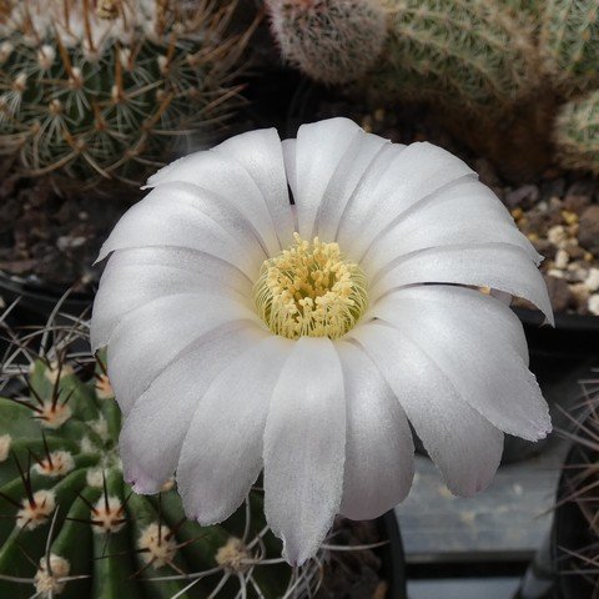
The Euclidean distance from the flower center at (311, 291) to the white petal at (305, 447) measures 1.6 inches.
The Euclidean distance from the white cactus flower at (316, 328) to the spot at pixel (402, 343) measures 0.8 inches.
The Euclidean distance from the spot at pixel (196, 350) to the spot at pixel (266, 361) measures 0.4 inches.
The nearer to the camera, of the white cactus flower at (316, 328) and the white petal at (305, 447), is the white petal.
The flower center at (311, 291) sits 8.5 inches from the camera.
